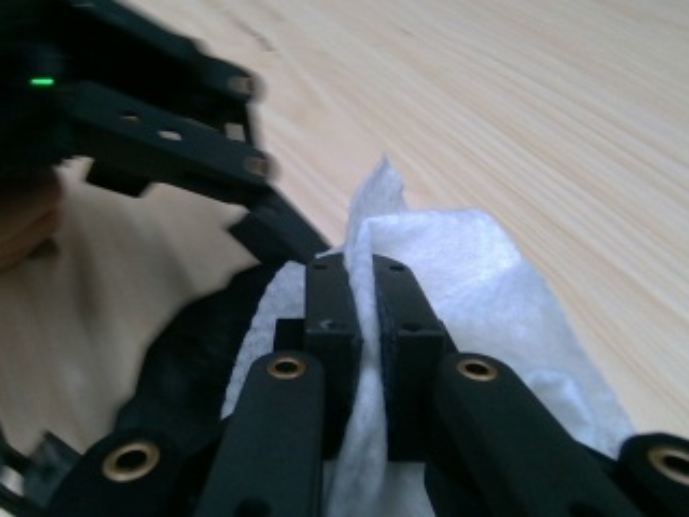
Out of the white wipe located at (487, 291) and pixel (627, 395), closest to the camera is the white wipe located at (487, 291).
The camera is separated from pixel (597, 190) by 0.209 m.
Measured from the camera, pixel (373, 274) is 0.085 m away.
The white wipe located at (487, 291) and pixel (683, 104) sit about 0.244 m from each other.
As for pixel (571, 85) and pixel (171, 210), the farther away is pixel (571, 85).
Looking through the camera, pixel (683, 104) is about 0.258 m away.
